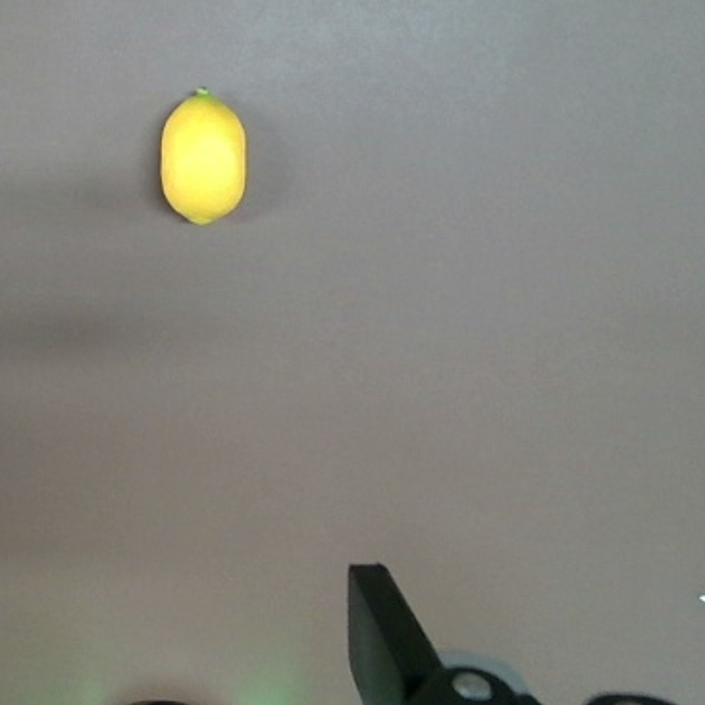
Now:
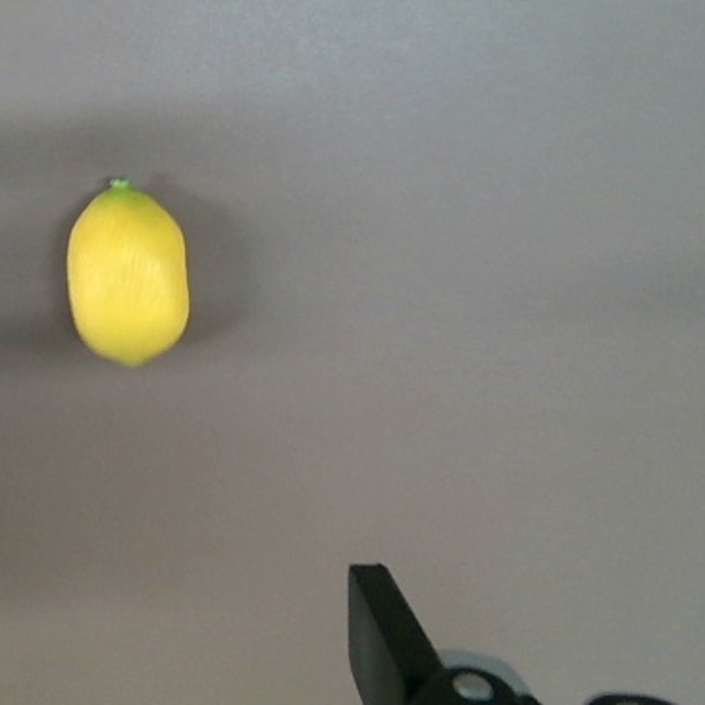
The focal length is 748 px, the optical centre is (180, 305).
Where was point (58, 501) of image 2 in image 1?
[127, 338]
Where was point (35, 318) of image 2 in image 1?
[126, 192]
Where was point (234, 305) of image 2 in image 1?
[273, 192]
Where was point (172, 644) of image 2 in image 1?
[201, 461]
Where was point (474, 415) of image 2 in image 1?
[441, 289]
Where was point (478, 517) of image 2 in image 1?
[439, 370]
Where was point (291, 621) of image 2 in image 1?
[294, 446]
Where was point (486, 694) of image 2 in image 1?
on the gripper
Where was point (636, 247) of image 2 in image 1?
[562, 170]
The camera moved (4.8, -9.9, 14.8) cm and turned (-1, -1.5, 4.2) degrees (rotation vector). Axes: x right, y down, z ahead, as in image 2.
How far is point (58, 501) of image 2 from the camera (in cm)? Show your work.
Same point in image 1: (127, 338)
Lens distortion: small
Corrected for the turn = (127, 338) rotated by (1, 1.5, -4.2) degrees = (149, 328)
Disparity in y = 328 - 501 = -173 px
Pixels from centre = 328 - 305 = 23 px
Depth = (focal length * move down - pixels from centre * move ahead) / disparity = (748 * (-9.9) - 23 * 14.8) / (-173) = (-7405.2 - 340.4) / (-173) = -7745.6 / (-173) = 44.8 cm
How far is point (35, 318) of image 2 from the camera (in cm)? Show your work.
Same point in image 1: (126, 192)
Lens distortion: small
Corrected for the turn = (126, 192) rotated by (1, 1.5, -4.2) degrees = (137, 182)
Disparity in y = 182 - 318 = -136 px
Pixels from centre = 182 - 305 = -123 px
Depth = (focal length * move down - pixels from centre * move ahead) / disparity = (748 * (-9.9) - (-123) * 14.8) / (-136) = (-7405.2 - (-1820.4)) / (-136) = -5584.8 / (-136) = 41.1 cm
